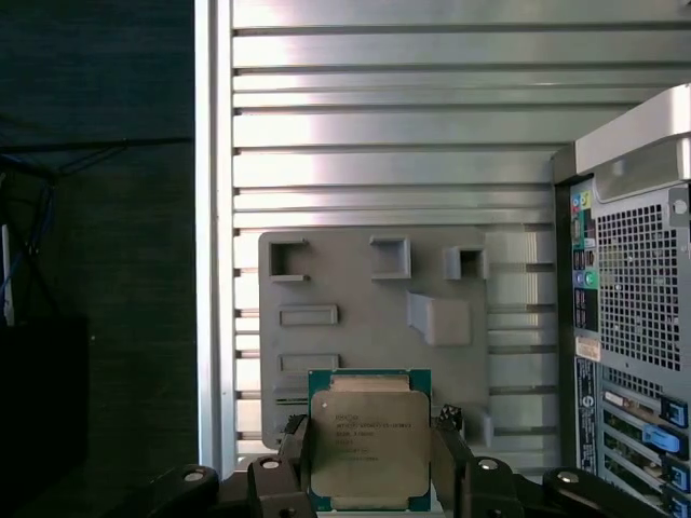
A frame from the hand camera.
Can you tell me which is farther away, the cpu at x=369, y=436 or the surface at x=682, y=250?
That's the surface at x=682, y=250.

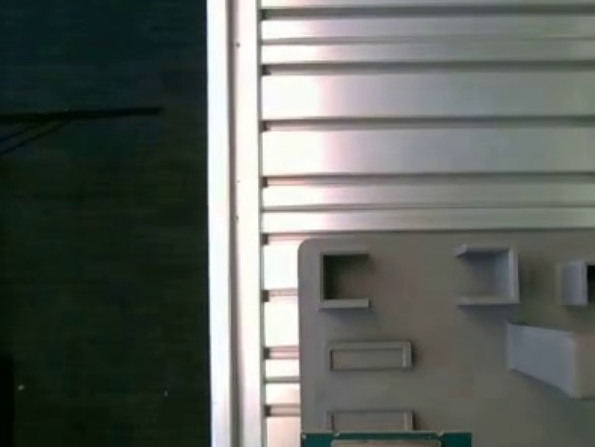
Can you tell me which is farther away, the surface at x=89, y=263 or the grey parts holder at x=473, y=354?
That's the surface at x=89, y=263.

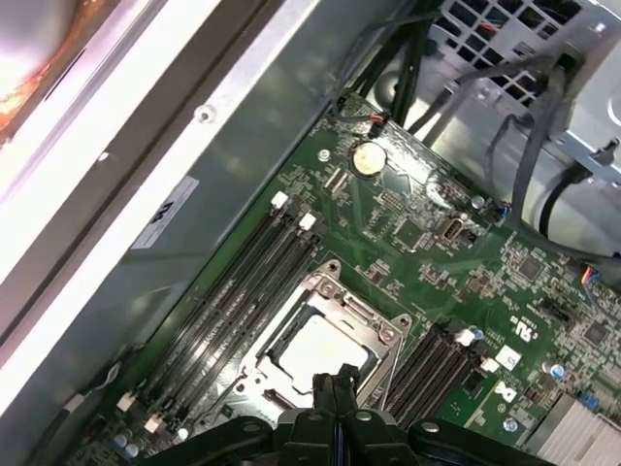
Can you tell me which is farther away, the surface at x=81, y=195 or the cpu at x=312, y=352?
That's the cpu at x=312, y=352.

